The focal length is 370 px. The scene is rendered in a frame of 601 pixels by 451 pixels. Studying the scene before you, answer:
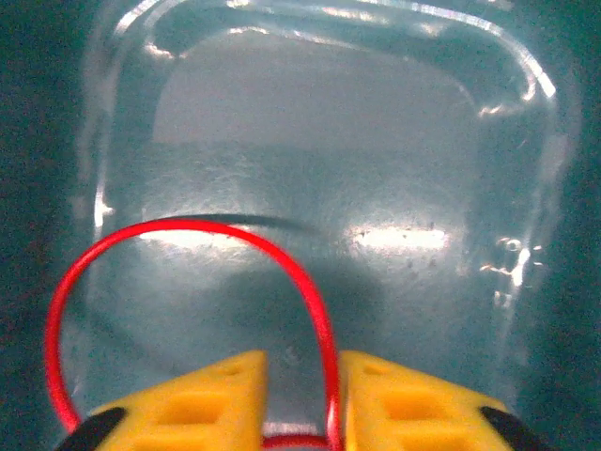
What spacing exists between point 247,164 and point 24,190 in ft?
0.183

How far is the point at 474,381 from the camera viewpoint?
114mm

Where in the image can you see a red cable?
(189, 225)

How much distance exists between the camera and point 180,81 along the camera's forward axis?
4.06 inches

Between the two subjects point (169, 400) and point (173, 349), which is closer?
point (169, 400)

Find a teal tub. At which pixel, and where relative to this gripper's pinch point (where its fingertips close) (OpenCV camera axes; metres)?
[310, 123], offset (0.002, -0.065, 0.012)

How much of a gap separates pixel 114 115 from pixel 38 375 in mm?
77

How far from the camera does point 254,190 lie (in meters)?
0.107

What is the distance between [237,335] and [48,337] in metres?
0.053

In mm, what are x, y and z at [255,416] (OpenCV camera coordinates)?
(-10, 41, 81)

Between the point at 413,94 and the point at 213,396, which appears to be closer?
the point at 213,396

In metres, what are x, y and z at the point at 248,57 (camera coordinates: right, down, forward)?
(-0.015, -0.048, 0.102)

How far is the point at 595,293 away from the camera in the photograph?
0.305 ft

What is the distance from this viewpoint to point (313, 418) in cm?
11.6

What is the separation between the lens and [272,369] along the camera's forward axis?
4.49 inches

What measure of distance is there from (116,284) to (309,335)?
2.37 inches

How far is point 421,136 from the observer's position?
0.346 feet

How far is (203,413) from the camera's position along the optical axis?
0.235 ft
